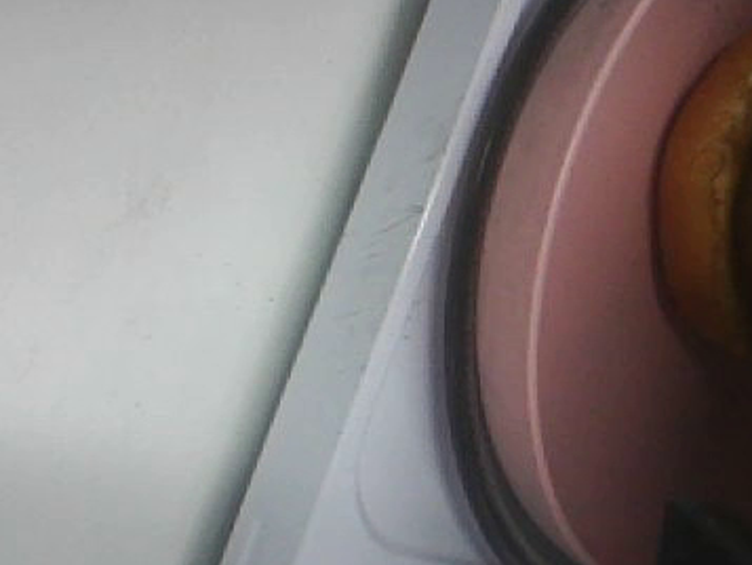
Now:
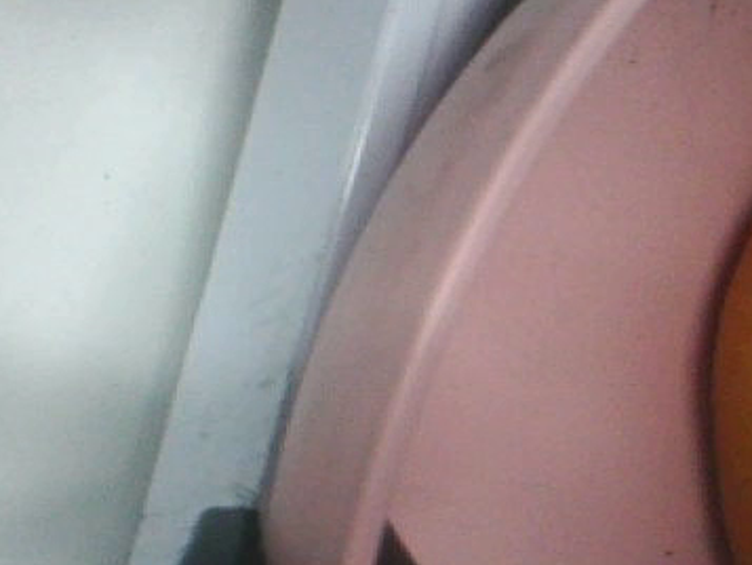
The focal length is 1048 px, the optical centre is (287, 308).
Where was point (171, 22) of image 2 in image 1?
out of view
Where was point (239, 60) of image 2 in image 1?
out of view
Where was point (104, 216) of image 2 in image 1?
[327, 76]
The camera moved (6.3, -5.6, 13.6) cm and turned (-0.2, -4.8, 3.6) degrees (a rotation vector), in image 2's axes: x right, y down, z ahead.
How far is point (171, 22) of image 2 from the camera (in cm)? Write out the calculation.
In image 1: out of view, so can't triangulate
Depth ≈ 17.4 cm
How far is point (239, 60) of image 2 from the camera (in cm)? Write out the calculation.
In image 1: out of view, so can't triangulate
Depth ≈ 18.2 cm
